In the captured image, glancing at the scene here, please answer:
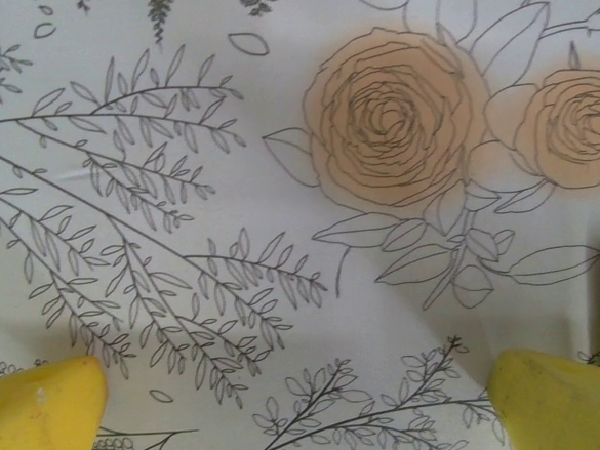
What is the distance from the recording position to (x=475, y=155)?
0.089m

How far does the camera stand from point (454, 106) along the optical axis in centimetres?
8.8

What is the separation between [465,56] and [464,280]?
1.95 inches

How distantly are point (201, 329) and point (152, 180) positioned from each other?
0.120 ft

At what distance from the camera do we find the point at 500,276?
3.59 inches

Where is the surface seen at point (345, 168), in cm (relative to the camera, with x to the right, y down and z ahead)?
(1.0, -1.3, 9.0)

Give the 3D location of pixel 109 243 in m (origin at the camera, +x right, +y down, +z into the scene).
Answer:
(-0.045, 0.004, 0.092)

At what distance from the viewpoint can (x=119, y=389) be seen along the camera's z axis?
9.5 cm

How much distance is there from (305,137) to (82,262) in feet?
0.196

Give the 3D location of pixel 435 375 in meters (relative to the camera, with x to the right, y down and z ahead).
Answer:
(0.032, 0.035, 0.093)

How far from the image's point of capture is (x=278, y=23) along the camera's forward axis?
0.088m

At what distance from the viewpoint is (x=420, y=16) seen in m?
0.087

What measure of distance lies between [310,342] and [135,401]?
45 millimetres

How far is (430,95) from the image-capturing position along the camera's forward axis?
3.47 inches

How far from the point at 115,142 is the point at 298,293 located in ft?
0.179

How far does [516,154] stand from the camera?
89 mm

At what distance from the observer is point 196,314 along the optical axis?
0.093 metres

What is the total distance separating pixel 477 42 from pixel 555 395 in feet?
0.240
